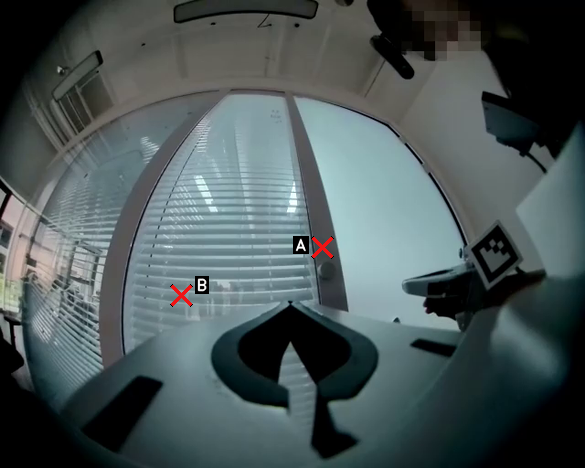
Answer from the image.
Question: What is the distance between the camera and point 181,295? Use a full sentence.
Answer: Relative to the camera, point 181,295 sits at a depth of 18.8cm.

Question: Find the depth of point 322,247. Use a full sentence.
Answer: The camera is separated from point 322,247 by 26.5cm.

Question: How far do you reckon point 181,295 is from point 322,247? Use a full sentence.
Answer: Point 181,295 and point 322,247 sit about 27.5cm from each other.

